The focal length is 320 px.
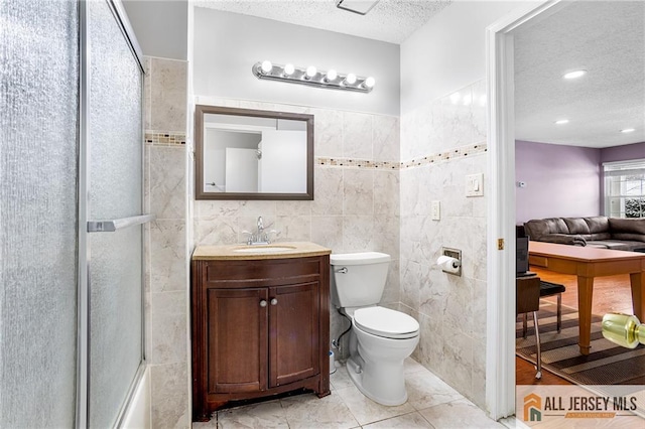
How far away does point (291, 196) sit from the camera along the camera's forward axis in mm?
2217

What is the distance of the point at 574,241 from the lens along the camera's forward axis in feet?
17.6

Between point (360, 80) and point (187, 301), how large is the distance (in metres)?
1.86

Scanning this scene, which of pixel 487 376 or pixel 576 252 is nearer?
pixel 487 376

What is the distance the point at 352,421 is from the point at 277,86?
2.09 metres

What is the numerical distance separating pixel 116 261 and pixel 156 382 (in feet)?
2.41

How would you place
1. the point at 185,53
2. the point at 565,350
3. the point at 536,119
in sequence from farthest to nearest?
the point at 536,119 → the point at 565,350 → the point at 185,53

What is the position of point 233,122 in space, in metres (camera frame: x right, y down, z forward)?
(-0.59, -0.61, 2.12)

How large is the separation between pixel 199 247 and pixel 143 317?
60 centimetres

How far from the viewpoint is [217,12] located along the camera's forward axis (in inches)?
81.6

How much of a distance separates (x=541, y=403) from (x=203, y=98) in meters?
2.70

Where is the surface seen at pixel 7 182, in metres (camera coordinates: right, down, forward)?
(-0.52, -0.05, 0.53)

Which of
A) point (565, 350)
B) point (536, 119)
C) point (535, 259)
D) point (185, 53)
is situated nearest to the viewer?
point (185, 53)

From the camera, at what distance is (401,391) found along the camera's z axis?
1.81 metres

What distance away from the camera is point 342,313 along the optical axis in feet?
7.16

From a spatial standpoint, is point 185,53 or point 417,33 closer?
point 185,53

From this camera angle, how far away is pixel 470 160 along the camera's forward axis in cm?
180

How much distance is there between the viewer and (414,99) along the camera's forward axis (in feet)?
7.64

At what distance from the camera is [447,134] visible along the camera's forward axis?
1.98 meters

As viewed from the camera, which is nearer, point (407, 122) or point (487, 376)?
point (487, 376)

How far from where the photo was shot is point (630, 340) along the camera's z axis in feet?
1.95

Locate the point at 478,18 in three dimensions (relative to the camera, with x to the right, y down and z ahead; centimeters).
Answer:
(85, -108, 175)

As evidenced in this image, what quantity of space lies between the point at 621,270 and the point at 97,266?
3.41 m
